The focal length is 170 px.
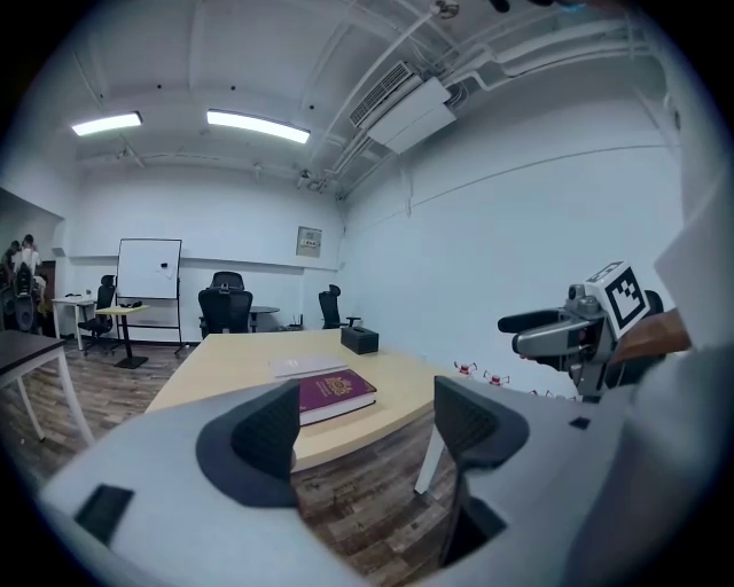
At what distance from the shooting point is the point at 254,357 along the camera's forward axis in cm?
65.3

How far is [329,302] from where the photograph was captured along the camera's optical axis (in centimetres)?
249.1

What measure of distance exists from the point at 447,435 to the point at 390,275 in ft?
7.30

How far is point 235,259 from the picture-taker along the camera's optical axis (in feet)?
7.96

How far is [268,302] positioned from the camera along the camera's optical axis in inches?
112.36

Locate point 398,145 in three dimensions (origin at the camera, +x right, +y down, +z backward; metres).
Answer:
(0.372, -1.813, -1.681)

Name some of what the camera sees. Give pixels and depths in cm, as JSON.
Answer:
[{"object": "grey book", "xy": [307, 366], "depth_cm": 55.8}, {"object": "maroon book", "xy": [334, 394], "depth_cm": 39.2}]

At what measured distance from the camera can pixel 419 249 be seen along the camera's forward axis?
1.87 meters

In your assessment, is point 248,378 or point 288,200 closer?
point 248,378

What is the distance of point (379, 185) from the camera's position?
8.205 feet

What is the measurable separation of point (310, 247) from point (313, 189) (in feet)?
3.89

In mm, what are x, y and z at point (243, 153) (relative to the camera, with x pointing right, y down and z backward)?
(-2007, -2303, -1956)

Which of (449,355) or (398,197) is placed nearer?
(449,355)

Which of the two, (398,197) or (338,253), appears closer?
(398,197)

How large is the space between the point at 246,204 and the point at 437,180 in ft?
9.82

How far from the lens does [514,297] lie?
42.50 inches

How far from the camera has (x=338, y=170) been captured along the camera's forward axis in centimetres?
250.2

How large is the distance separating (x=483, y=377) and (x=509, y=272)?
0.83 m
